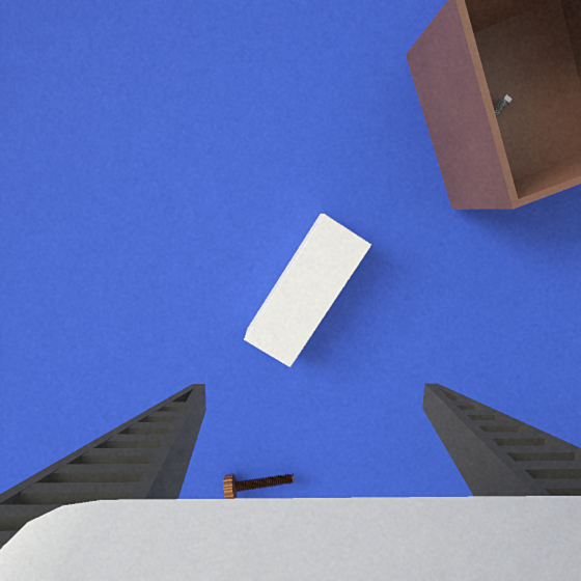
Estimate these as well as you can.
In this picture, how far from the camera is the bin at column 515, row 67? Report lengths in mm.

277

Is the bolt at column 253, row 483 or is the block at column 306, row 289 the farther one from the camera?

bolt

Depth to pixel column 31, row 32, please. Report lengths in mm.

273

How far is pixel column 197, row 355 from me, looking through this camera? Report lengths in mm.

315

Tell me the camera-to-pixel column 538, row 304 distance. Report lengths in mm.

311

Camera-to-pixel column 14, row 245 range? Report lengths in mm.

299

